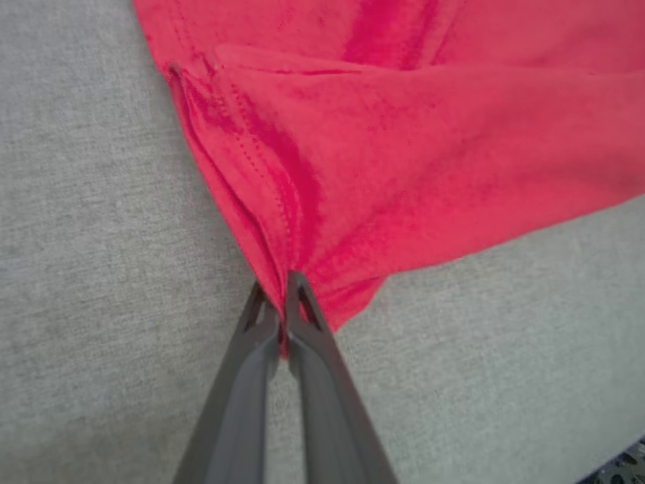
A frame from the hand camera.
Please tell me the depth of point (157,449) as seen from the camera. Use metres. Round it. 0.10m
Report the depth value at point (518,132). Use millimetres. 155mm
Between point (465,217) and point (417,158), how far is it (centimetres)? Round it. 3cm
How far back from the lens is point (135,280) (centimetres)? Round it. 10cm
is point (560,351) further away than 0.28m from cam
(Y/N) N
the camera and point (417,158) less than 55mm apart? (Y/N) N
